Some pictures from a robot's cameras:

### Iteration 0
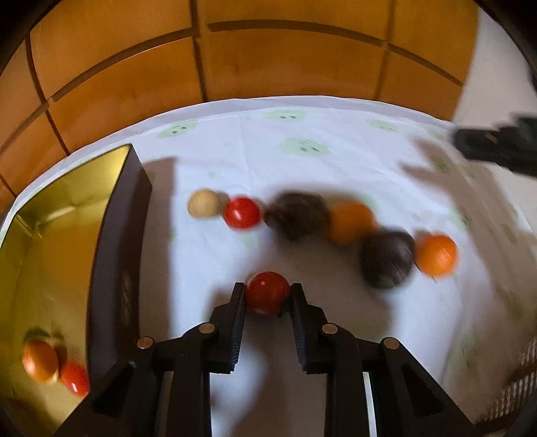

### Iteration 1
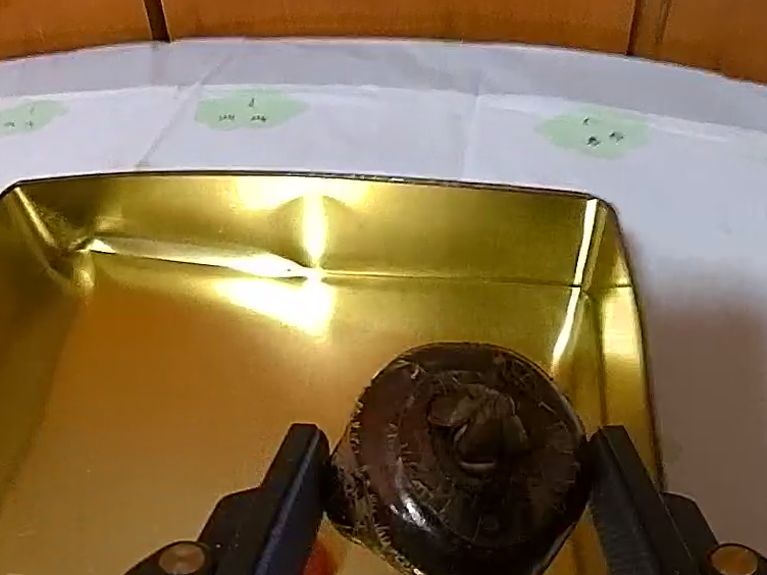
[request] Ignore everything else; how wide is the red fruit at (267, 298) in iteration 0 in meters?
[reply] 0.023 m
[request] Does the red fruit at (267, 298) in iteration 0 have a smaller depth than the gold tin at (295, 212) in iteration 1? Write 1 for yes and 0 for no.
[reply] 1
